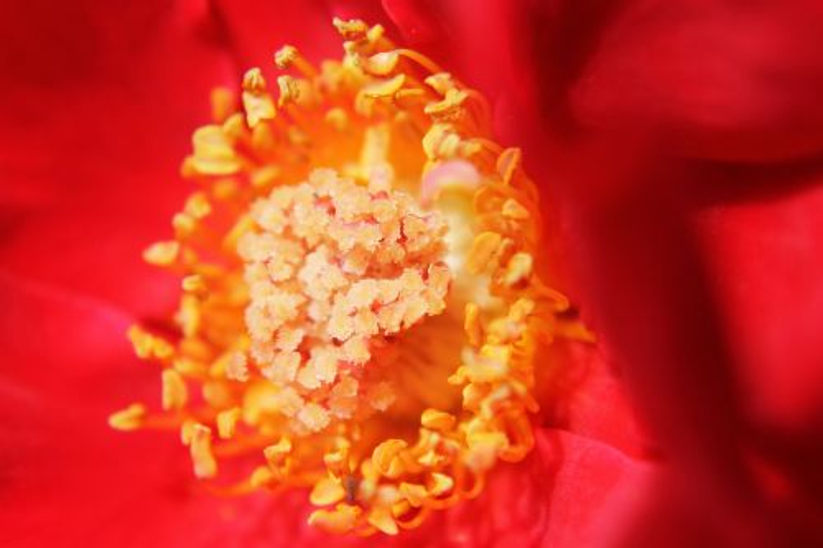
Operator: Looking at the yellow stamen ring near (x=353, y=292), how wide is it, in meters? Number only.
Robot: 0.020
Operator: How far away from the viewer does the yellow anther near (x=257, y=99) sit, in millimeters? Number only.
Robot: 96
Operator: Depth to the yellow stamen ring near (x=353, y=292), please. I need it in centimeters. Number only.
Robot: 9.2
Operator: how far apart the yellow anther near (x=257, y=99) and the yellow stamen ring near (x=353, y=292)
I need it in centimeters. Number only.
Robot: 1.0
